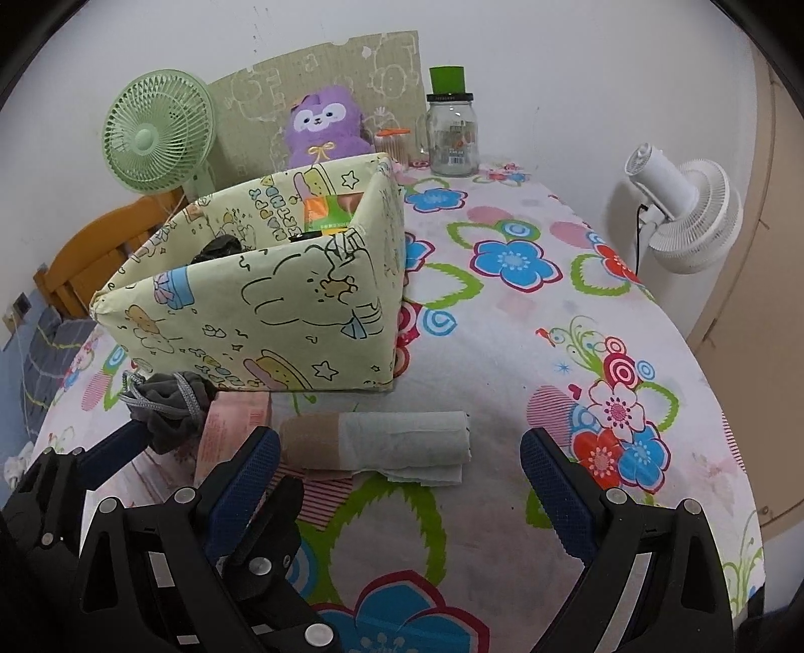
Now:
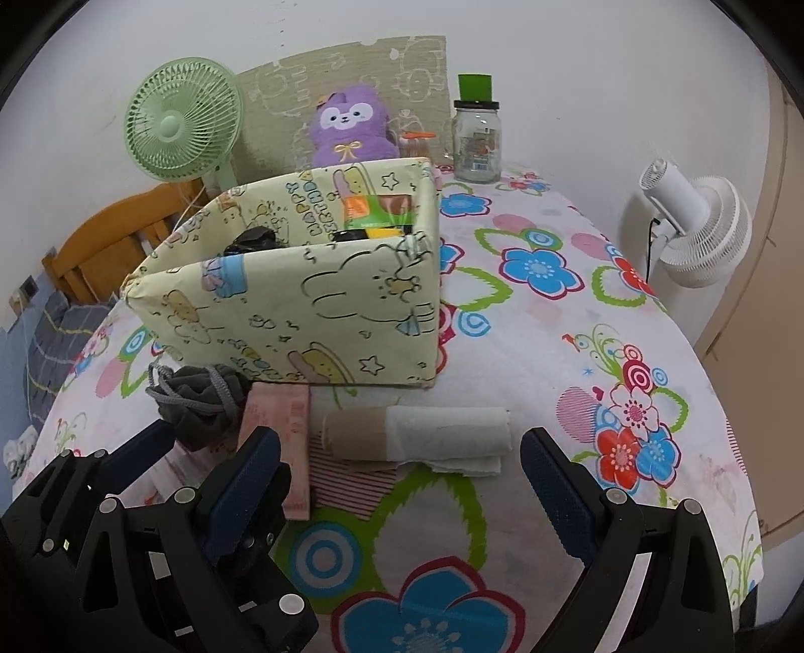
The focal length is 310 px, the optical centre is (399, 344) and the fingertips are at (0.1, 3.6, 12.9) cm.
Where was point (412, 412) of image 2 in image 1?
[365, 419]
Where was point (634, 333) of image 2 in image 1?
[617, 324]
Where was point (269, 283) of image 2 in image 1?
[212, 293]
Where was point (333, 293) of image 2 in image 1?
[272, 299]
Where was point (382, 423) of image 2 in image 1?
[335, 431]
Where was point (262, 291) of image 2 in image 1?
[208, 301]
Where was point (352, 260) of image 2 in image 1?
[284, 264]
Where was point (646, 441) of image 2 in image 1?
[630, 443]
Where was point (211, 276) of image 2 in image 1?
[161, 290]
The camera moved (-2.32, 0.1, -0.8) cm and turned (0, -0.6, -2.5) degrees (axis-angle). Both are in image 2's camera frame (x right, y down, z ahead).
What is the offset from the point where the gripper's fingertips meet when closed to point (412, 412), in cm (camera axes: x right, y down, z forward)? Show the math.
Same point in image 1: (365, 419)
Lens distortion: small
With the camera's turn undone = (365, 419) rotated by (0, 0.6, 2.5) degrees = (365, 417)
Shift in x = 365 − 412 = -47 px
Pixels from centre = 365 − 399 = -34 px
Depth = (focal length × move right − pixels from centre × move ahead) / shift = (310 × (-2.32) − (-34) × (-0.8)) / (-47) = (-719.2 − 27.2) / (-47) = -746.4 / (-47) = 15.9 cm
Right of the camera = (x − centre x) × depth / focal length = (412 − 399) × 15.9 / 310 = 0.7 cm
Down from the camera = (y − centre y) × depth / focal length = (412 − 344) × 15.9 / 310 = 3.5 cm
From the fingertips = (right, down, depth) − fingertips = (0.7, 3.5, 15.9) − (0.1, 3.6, 12.9) = (0.6, -0.1, 3.0) cm
If I closed now, would that point be between the fingertips? no
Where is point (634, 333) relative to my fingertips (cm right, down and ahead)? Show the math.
Same point in image 1: (617, 324)
Lens distortion: too large to triangulate
Depth ≈ 19.5 cm
Right of the camera ≈ 18.8 cm
Down from the camera ≈ -0.9 cm
From the fingertips = (right, down, depth) − fingertips = (18.8, -0.9, 19.5) − (0.1, 3.6, 12.9) = (18.7, -4.5, 6.6) cm
If I closed now, would that point be between the fingertips? no
